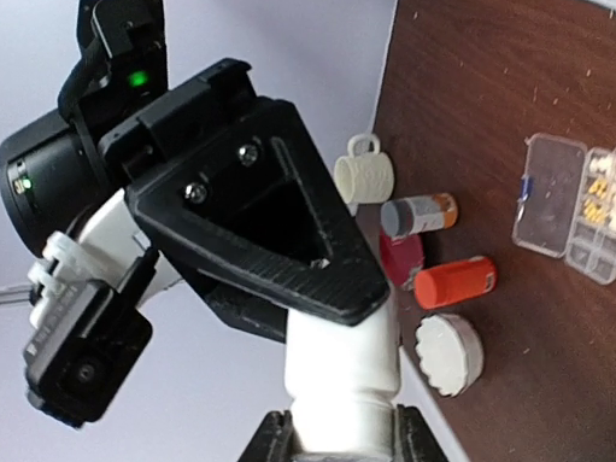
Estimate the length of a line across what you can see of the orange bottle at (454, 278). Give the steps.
Actual size: about 5.2 cm
Opposite edges: (450, 263), (460, 301)
Size in the image = sqrt((460 - 450)^2 + (301 - 263)^2) = 39 px
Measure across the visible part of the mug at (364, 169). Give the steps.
Actual size: about 12.9 cm
Opposite edges: (364, 134), (364, 203)
Size in the image = 203 - 134 = 69 px
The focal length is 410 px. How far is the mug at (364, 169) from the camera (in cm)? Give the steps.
Depth = focal length * actual size / size in the image = 410 * 12.9 / 69 = 76.7 cm
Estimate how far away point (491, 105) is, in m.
0.496
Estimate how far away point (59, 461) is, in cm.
53.7
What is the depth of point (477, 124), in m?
0.527
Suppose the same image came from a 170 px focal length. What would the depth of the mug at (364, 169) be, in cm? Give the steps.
Depth = focal length * actual size / size in the image = 170 * 12.9 / 69 = 31.8 cm
